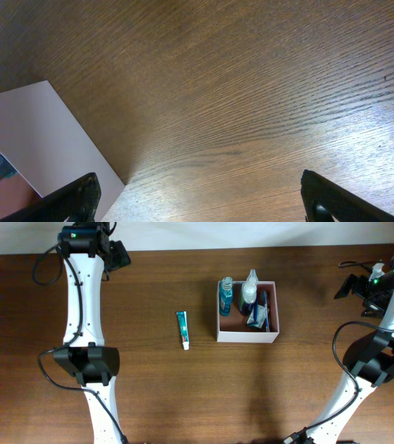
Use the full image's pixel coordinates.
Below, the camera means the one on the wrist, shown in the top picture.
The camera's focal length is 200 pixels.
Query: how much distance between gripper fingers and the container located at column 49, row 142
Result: 22.7 cm.
